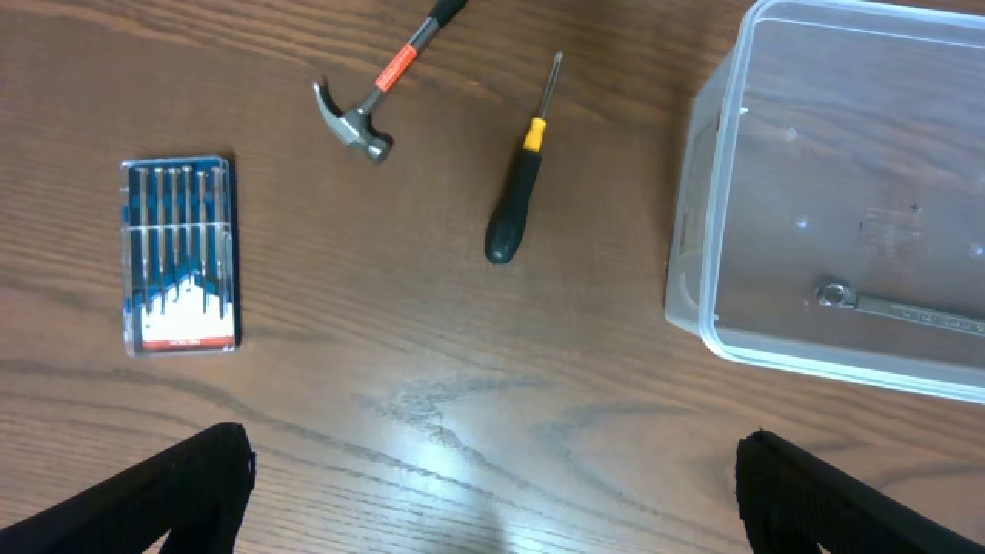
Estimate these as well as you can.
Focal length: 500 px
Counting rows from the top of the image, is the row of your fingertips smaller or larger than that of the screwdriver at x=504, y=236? Larger.
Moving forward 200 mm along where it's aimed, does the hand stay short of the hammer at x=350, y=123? Yes.
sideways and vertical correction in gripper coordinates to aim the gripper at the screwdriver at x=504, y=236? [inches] right 0.2, then down 1.9
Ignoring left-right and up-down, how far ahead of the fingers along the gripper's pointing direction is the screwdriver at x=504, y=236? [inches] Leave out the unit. 9.3
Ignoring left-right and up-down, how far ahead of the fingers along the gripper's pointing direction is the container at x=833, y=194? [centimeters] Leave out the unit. 25.7
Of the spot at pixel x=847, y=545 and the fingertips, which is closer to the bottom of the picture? The spot at pixel x=847, y=545.
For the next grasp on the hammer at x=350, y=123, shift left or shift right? left
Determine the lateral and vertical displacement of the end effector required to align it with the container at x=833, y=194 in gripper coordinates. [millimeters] right 229, then down 26
